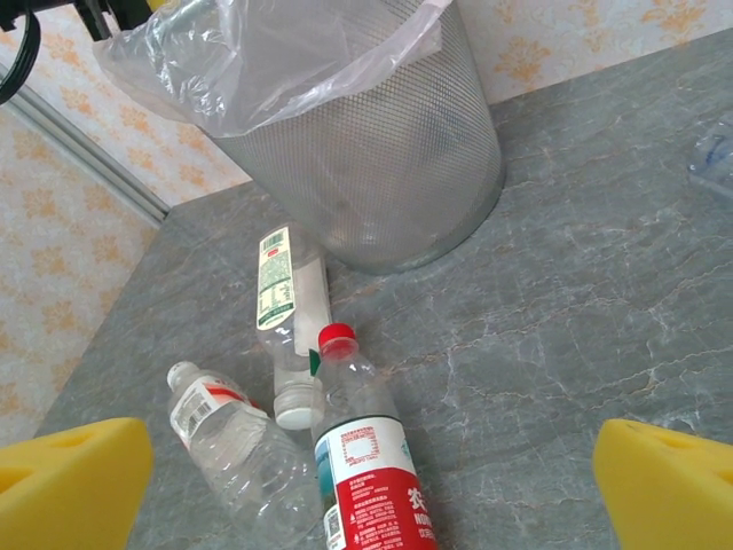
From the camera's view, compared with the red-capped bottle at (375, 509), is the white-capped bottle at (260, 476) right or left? left
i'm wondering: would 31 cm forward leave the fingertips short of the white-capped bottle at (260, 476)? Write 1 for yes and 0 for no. 0
